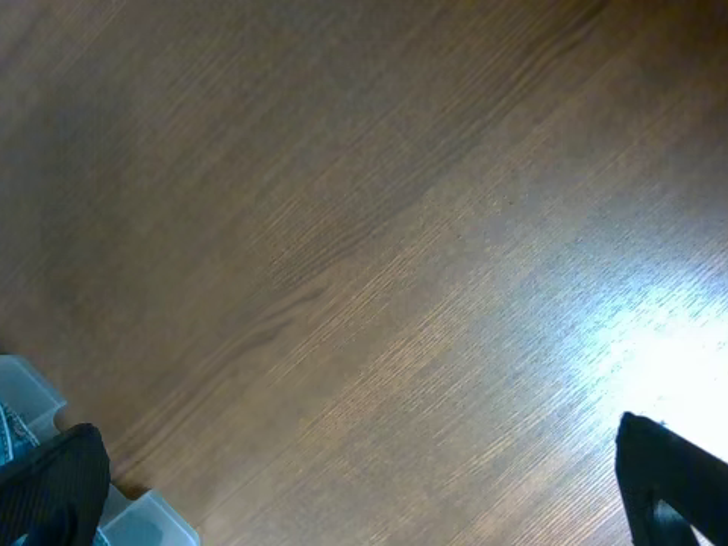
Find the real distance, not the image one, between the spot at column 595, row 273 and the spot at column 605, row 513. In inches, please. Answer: About 7.4 inches.
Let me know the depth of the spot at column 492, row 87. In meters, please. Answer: About 0.381 meters.
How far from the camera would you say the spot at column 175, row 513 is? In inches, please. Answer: About 16.0 inches.
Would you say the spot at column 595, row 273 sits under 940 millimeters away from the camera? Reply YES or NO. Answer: YES.
